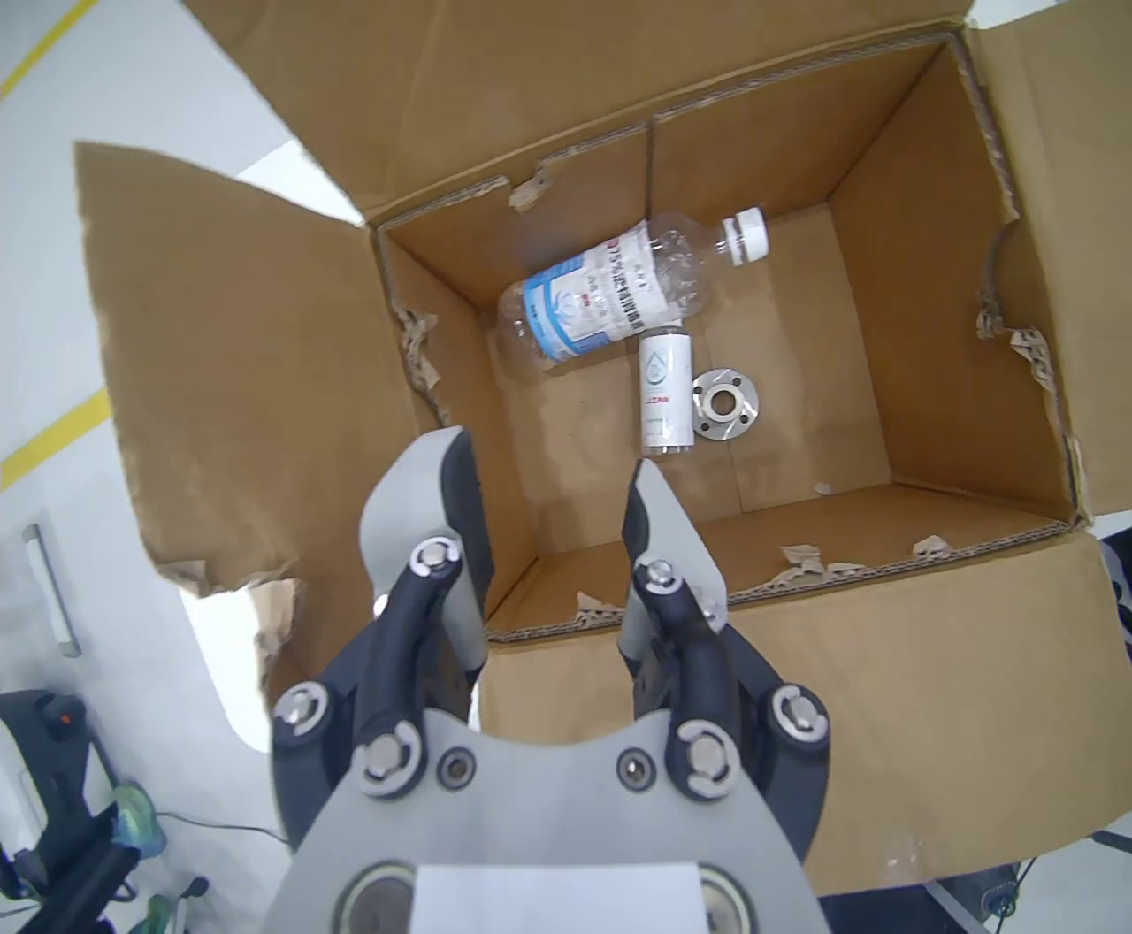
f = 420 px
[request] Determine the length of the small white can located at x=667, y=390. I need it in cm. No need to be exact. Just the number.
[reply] 9
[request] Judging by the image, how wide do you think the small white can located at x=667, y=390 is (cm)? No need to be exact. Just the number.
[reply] 4
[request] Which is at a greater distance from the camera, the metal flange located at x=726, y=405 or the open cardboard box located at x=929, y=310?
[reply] metal flange
